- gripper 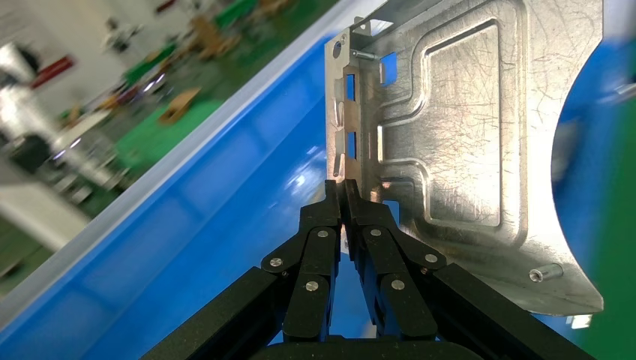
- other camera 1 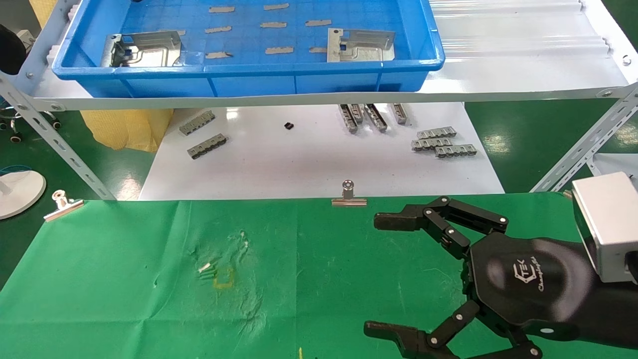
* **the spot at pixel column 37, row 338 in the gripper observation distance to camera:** 11.3 inches.
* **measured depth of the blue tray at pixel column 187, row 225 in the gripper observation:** 15.1 inches.
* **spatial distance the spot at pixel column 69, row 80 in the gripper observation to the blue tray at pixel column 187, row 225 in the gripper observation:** 208.9 inches.
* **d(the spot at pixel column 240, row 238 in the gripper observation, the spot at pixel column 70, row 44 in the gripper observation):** 207.8 inches.
